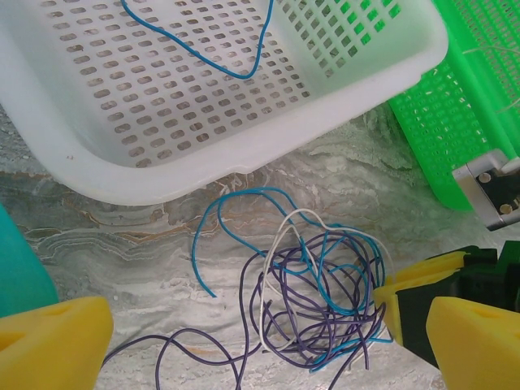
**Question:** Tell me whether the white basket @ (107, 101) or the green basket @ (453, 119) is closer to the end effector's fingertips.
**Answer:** white basket

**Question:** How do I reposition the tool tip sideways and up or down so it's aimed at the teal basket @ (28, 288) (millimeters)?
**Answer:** left by 69 / up by 8

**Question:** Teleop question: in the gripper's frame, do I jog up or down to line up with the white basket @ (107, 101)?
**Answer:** up

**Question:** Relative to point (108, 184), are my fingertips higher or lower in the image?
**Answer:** lower

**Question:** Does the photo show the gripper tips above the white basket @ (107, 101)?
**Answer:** no

